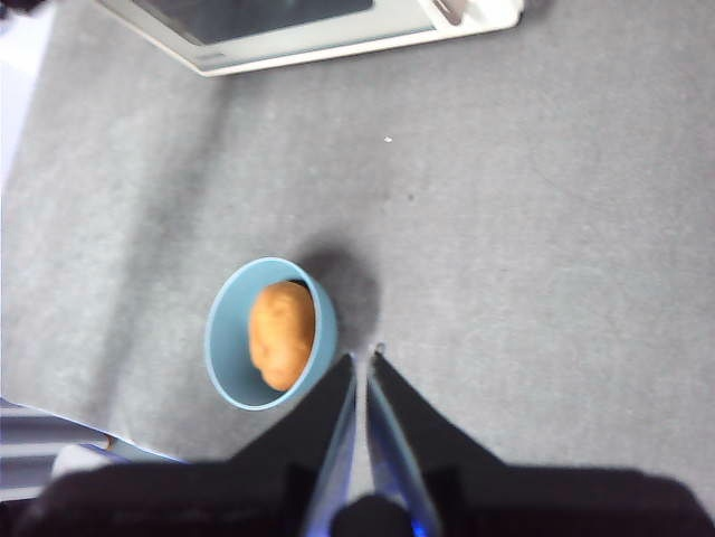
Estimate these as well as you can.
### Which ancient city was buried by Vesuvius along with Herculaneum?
Pompeii was buried by the eruption of Vesuvius in 79 AD.

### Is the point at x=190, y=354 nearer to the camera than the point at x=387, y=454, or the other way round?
the point at x=387, y=454

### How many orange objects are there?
Just one.

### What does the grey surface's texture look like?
It looks mottled and slightly grainy, like fabric.

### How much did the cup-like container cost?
I can't tell its price from the photo.

